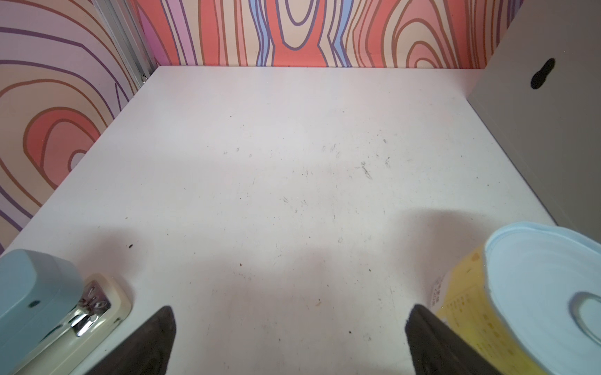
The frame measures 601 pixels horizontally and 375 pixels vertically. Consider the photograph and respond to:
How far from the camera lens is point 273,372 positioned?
0.14 metres

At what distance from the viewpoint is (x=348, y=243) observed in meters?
0.19

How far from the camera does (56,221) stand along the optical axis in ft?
0.65

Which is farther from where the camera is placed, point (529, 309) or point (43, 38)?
point (43, 38)

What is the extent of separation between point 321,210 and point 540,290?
0.447ft

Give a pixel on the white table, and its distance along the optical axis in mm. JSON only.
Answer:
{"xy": [279, 164], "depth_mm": 244}

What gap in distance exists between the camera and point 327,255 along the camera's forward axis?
18.5 centimetres

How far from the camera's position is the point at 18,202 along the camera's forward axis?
0.24m

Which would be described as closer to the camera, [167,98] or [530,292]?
[530,292]

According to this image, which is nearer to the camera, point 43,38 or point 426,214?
point 426,214

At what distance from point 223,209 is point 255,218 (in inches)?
1.21

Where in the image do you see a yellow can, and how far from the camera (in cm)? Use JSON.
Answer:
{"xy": [532, 326], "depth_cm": 10.4}

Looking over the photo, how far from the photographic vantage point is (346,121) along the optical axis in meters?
0.29

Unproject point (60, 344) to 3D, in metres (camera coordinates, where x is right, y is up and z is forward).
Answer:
(-0.142, -0.087, 0.132)

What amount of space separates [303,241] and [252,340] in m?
0.07

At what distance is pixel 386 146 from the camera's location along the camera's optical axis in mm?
261

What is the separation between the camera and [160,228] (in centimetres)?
19.7

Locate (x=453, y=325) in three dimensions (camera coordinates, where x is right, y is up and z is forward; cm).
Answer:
(8.6, -7.2, 13.6)

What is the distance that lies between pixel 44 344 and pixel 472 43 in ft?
1.87
